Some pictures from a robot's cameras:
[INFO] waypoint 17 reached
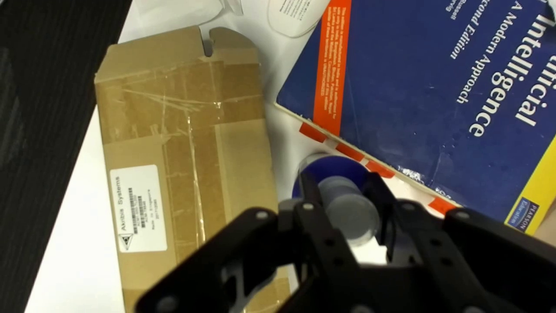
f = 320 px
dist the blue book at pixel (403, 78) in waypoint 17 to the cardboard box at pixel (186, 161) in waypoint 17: 20 cm
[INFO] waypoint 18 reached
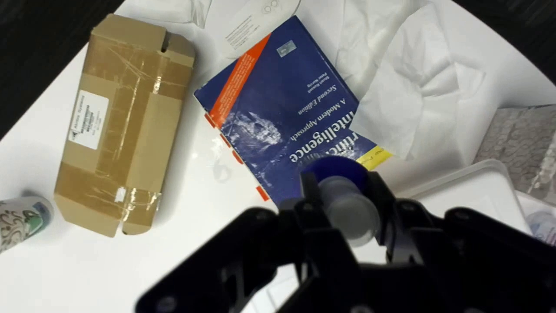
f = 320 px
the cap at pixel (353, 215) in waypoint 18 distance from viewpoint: 14 cm
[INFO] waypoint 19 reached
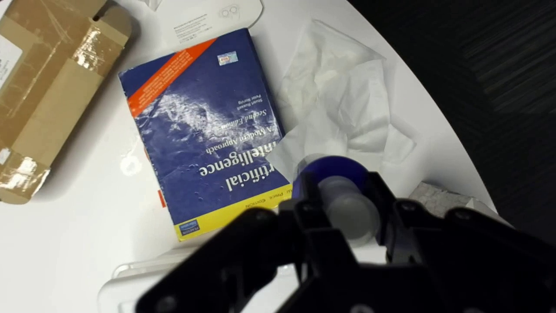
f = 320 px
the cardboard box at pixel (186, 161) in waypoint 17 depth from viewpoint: 27 cm
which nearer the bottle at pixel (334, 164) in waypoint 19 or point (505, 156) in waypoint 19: The bottle at pixel (334, 164) in waypoint 19
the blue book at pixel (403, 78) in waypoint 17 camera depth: 27 cm
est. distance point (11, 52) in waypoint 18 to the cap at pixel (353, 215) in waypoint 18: 172 cm
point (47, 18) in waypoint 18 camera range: 131 cm
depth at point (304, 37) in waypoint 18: 44 cm
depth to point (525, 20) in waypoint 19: 122 cm
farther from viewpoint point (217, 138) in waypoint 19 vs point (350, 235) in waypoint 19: Point (217, 138) in waypoint 19
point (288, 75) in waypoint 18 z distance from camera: 45 cm
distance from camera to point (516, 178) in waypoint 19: 128 cm
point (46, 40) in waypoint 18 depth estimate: 132 cm
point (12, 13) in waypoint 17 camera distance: 123 cm
